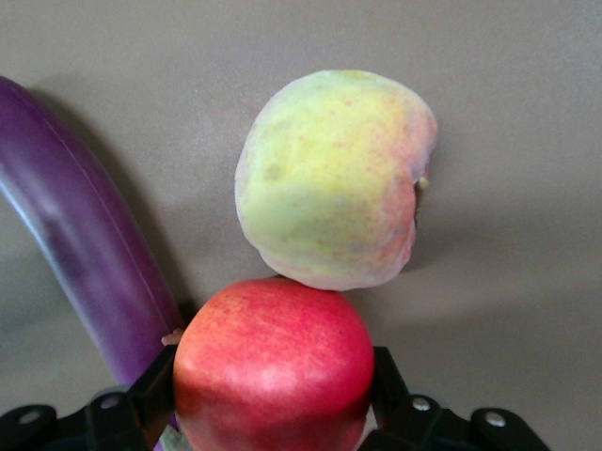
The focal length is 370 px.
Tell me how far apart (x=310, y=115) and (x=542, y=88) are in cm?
12.0

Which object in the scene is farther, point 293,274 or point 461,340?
point 461,340

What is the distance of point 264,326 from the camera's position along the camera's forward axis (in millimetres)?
120

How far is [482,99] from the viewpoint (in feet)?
0.528

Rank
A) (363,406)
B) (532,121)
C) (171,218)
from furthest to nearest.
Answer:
1. (171,218)
2. (532,121)
3. (363,406)

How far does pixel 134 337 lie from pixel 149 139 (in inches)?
3.78

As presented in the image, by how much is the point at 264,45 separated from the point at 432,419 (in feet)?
0.541

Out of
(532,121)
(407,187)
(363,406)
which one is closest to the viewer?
(407,187)

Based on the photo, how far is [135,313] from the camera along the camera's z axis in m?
0.155

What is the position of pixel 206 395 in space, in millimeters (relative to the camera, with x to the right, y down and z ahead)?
(-31, 54, 115)

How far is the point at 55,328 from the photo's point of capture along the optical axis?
0.202 metres

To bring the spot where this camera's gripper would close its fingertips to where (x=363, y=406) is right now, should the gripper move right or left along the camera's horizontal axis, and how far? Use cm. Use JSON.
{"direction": "right", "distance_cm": 3.2}

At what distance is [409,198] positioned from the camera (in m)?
0.105

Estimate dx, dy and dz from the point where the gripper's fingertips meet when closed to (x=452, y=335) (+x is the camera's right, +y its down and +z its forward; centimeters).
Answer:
(8.2, -0.8, 1.0)

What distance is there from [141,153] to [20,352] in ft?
0.452

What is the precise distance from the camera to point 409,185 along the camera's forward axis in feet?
0.343

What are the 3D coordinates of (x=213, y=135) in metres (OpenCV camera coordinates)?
(-0.044, -0.045, 0.178)

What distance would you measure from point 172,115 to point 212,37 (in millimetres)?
42

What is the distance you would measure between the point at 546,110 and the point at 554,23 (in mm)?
36

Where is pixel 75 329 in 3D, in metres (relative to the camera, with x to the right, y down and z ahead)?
(-0.127, 0.057, 0.201)

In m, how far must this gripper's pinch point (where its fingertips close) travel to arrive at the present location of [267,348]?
0.053

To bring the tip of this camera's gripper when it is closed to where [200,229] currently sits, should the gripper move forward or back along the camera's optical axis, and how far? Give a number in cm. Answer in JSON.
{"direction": "forward", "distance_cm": 2.1}

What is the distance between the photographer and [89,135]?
18.7 cm

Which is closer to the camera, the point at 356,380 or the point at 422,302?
the point at 356,380

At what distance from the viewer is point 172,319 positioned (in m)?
0.164

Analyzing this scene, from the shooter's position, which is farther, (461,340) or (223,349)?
(461,340)

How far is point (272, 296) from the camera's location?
0.130 metres
